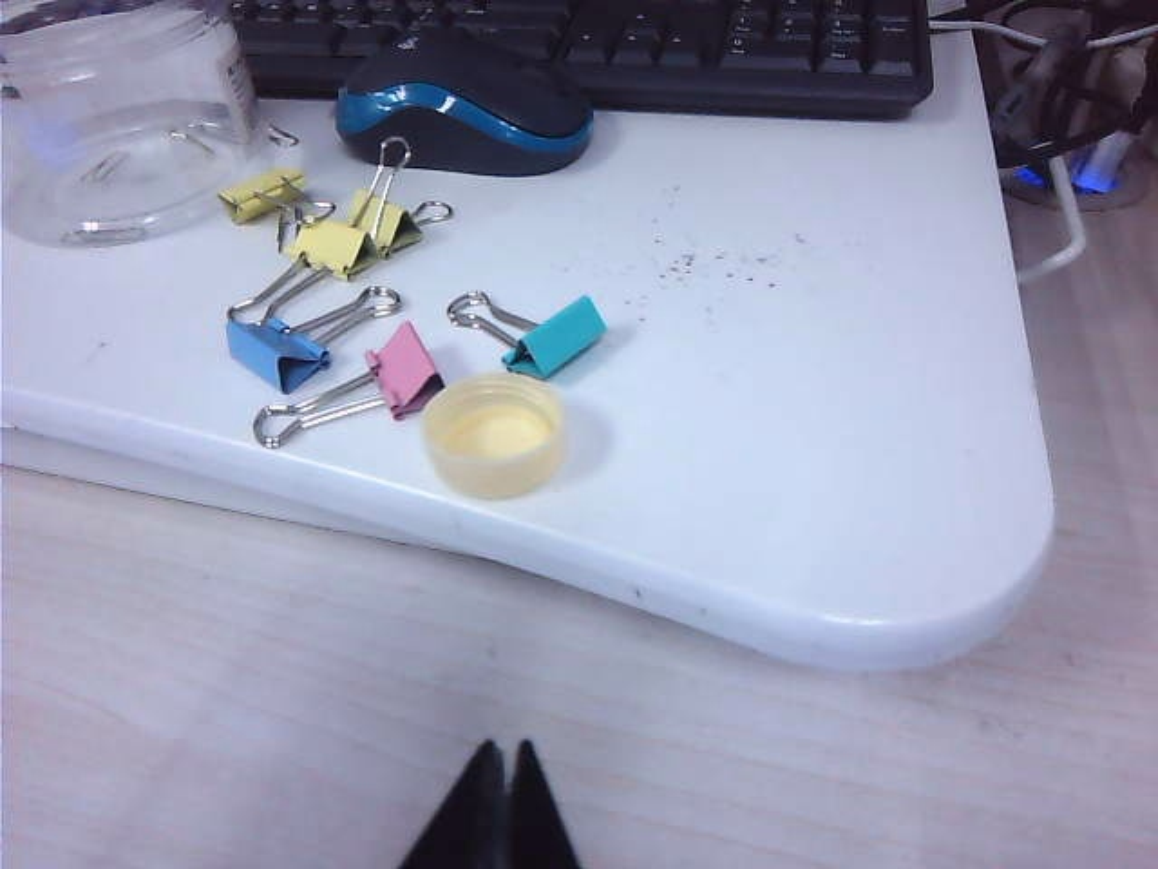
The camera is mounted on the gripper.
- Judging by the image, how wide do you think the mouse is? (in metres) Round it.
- ~0.05 m
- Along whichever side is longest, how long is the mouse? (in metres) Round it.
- ~0.09 m
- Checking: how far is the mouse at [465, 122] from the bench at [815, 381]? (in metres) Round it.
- ~0.16 m
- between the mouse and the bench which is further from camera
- the mouse
